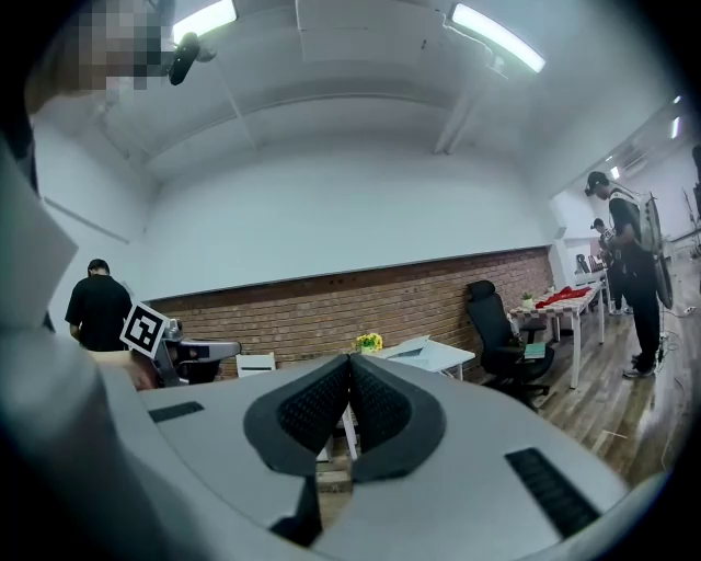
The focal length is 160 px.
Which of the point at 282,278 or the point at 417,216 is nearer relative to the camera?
the point at 282,278

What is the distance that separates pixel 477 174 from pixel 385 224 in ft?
5.076

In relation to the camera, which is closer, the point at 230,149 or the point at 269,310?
the point at 269,310

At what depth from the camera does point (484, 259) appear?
150.2 cm

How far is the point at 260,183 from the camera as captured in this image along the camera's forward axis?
4.541 feet

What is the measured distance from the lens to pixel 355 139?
1.558 m

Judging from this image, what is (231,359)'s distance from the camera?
3.862 ft

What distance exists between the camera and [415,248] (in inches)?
52.33

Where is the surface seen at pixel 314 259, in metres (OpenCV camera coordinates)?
(-0.287, -0.134, 1.268)

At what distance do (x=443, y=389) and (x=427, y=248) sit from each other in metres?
1.442

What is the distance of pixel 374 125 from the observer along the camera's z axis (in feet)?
5.162

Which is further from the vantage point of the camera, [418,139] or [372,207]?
[418,139]

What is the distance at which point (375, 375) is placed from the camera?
0.079m

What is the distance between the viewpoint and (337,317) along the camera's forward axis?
132.1 centimetres

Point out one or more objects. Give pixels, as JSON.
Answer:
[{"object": "folder", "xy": [414, 347]}]

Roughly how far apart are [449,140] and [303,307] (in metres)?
2.454

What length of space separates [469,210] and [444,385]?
1.970m

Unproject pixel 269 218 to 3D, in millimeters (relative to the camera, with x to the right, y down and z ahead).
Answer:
(-711, -502, 1315)
